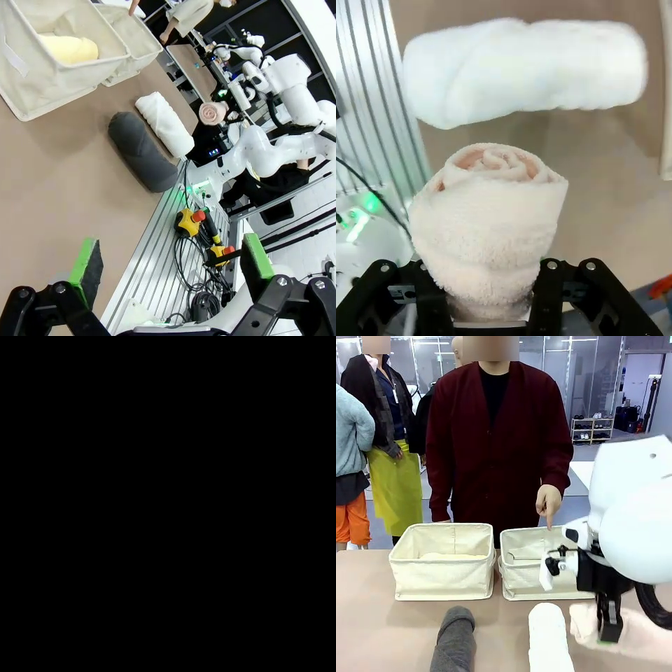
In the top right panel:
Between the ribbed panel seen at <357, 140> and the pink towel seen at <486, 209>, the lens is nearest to the pink towel.
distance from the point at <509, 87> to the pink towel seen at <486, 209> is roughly 5.0 inches
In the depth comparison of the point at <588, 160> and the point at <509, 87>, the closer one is the point at <509, 87>.
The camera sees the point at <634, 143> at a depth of 12.1 inches.
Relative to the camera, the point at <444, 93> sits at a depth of 7.2 inches.
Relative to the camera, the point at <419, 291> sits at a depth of 3.4 inches.
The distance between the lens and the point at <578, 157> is 12.1 inches.
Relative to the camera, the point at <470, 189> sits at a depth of 3.4 inches.
